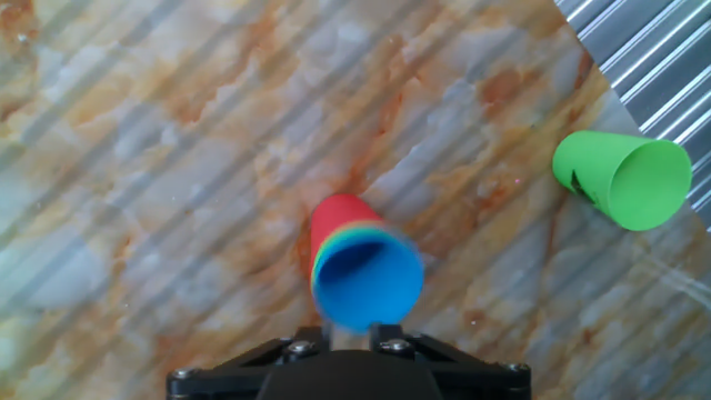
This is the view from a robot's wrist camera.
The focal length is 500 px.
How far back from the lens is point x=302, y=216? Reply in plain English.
The depth of point x=302, y=216 is 43.9cm.
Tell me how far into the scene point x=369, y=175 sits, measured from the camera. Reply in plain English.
The estimated depth of point x=369, y=175 from the camera is 44.2cm.
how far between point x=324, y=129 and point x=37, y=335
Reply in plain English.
The real-world distance between point x=324, y=129 and point x=37, y=335 is approximately 29.4cm.
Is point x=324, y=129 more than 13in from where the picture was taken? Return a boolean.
True
